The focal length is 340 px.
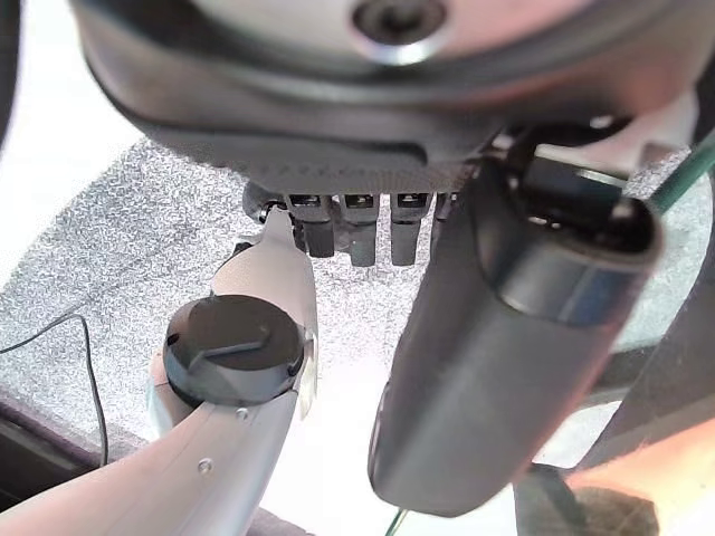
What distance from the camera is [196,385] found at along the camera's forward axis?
0.189 metres

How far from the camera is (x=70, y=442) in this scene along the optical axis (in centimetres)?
80.3

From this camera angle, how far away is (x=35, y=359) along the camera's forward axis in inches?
28.81

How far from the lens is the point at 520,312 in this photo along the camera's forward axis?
0.055m

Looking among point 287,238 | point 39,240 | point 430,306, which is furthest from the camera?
point 39,240

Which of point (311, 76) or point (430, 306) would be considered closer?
point (311, 76)

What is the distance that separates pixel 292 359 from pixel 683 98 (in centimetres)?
20.8

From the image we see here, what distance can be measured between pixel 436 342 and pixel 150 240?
2.252ft

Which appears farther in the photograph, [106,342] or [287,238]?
[106,342]

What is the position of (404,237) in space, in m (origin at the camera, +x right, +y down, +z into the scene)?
(0.014, -0.022, 0.164)

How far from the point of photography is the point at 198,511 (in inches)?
5.58

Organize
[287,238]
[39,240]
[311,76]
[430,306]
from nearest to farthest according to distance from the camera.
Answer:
1. [311,76]
2. [430,306]
3. [287,238]
4. [39,240]

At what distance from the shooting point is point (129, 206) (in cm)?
57.5

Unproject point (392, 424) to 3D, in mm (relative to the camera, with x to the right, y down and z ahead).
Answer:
(4, 37, 90)

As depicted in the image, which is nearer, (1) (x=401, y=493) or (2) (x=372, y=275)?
(1) (x=401, y=493)

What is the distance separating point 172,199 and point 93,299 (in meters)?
0.297

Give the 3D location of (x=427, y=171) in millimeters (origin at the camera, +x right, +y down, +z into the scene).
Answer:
(10, -23, 69)

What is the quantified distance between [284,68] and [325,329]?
0.654 m

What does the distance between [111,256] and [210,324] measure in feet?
1.839

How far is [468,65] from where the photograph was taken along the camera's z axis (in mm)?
46

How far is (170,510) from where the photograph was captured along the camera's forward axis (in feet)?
0.450

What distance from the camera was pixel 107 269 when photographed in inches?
25.18

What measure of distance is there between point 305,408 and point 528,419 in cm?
19.2
